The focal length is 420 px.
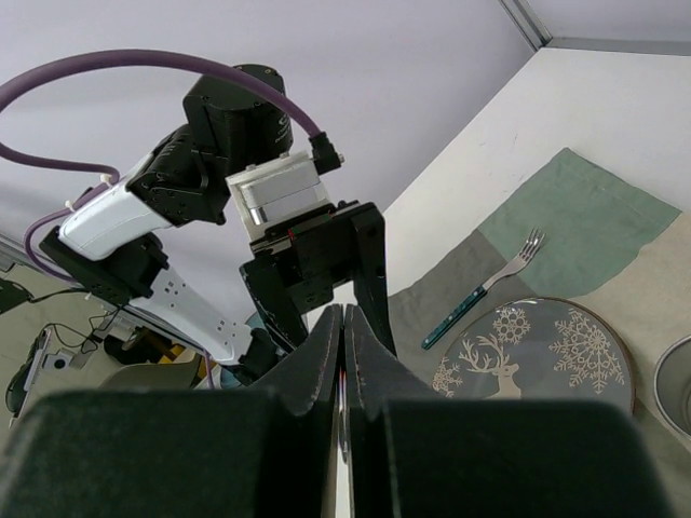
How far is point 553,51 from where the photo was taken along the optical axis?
75.6cm

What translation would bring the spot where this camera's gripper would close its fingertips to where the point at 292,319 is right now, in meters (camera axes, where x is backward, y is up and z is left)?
(-0.138, -0.020, 0.036)

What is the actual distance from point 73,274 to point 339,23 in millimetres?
623

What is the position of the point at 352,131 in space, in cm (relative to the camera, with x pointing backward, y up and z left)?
(-87.9, 27.8, -1.2)

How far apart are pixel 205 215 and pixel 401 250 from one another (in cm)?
46.8

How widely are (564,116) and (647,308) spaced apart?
370 mm

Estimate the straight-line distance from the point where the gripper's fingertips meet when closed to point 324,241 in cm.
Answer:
13.8

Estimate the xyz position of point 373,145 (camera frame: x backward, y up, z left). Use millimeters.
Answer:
(-900, 255, -56)

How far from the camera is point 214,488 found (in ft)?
0.10

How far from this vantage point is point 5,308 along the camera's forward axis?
903 mm

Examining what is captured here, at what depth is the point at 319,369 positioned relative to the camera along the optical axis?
8.7cm

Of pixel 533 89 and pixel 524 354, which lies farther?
pixel 533 89

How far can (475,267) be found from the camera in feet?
1.91

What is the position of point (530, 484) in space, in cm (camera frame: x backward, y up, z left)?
(-3.0, -1.6, -1.3)

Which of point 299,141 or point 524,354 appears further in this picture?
point 299,141

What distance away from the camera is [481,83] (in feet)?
2.86

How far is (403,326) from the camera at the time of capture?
0.62m

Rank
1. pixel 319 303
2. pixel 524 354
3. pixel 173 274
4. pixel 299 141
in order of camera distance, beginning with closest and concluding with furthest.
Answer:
pixel 319 303 < pixel 524 354 < pixel 173 274 < pixel 299 141

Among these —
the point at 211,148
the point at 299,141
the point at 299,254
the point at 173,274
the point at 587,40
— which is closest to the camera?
the point at 299,254

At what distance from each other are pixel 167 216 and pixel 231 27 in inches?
21.05

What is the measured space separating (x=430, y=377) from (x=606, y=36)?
2.021 ft

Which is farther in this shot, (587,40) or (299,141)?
(299,141)

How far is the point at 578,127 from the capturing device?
1.940 ft

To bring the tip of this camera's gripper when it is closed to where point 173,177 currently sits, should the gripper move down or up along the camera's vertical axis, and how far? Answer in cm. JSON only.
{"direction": "up", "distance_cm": 8.7}

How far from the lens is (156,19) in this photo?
72.3 centimetres

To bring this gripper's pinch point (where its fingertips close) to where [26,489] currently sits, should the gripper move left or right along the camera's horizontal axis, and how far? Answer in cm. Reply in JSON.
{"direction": "left", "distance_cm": 2.2}

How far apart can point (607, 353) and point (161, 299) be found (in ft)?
1.70
